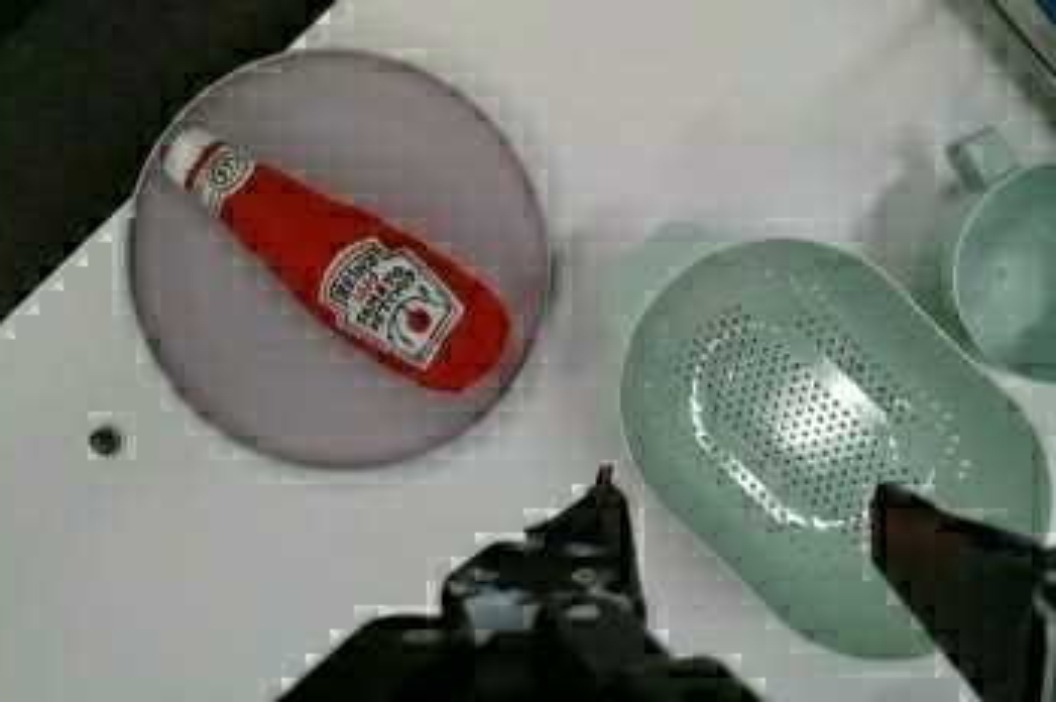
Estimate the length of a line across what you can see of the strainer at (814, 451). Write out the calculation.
True size ≈ 17.0 cm
Endpoints: (717, 552), (935, 328)
Apparent size = sqrt((935 - 717)^2 + (552 - 328)^2) = 313 px
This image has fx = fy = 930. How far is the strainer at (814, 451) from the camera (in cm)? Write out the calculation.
Depth = focal length * true size / apparent size = 930 * 17.0 / 313 = 50.5 cm
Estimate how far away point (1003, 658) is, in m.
0.136
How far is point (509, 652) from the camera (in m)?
0.109
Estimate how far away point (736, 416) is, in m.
0.536
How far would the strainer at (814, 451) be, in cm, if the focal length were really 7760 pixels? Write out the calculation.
Depth = focal length * true size / apparent size = 7760 * 17.0 / 313 = 421.5 cm
